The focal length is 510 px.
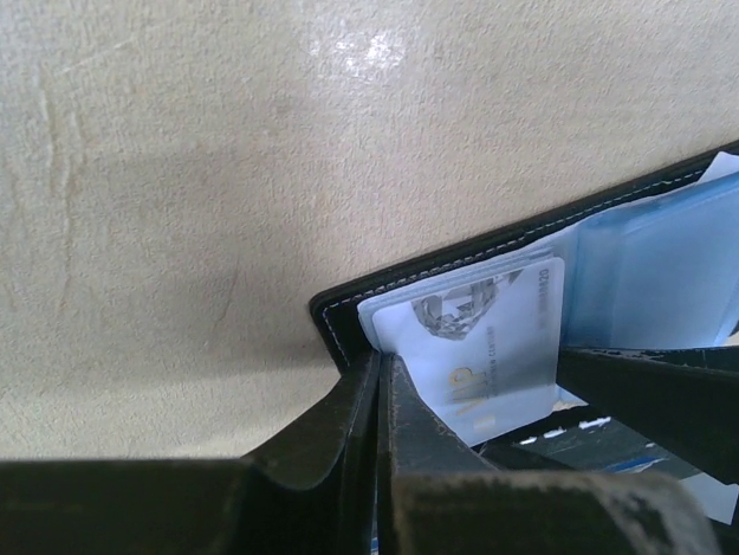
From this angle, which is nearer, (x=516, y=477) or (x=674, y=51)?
(x=516, y=477)

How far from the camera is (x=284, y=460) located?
0.07m

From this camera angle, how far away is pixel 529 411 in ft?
0.61

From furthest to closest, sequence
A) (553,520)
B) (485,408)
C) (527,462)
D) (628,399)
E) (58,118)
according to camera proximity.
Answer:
(527,462)
(485,408)
(628,399)
(58,118)
(553,520)

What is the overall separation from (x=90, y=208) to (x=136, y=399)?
0.195ft

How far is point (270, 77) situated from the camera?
9.0 centimetres

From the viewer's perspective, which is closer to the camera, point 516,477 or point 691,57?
point 516,477

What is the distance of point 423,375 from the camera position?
15.6 cm

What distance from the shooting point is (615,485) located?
0.03 metres

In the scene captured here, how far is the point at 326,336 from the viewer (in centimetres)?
13.7

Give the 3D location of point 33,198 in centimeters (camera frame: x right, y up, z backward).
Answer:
(-5.9, 1.4, -9.4)

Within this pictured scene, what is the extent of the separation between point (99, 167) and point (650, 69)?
0.12 metres

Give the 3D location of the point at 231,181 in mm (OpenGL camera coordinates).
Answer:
(-27, 19, -102)

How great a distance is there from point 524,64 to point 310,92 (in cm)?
4.4

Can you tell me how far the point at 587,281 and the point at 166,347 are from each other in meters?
0.12

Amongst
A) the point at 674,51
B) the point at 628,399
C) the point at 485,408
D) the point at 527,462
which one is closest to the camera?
the point at 674,51

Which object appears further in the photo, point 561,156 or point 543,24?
point 561,156

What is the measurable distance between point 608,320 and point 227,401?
12.0 centimetres

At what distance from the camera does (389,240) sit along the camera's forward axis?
0.406ft

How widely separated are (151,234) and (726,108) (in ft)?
0.47

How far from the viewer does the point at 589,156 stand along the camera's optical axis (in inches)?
4.84

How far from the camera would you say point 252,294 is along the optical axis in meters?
0.12

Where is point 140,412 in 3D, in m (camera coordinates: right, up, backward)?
(-0.061, -0.036, -0.141)
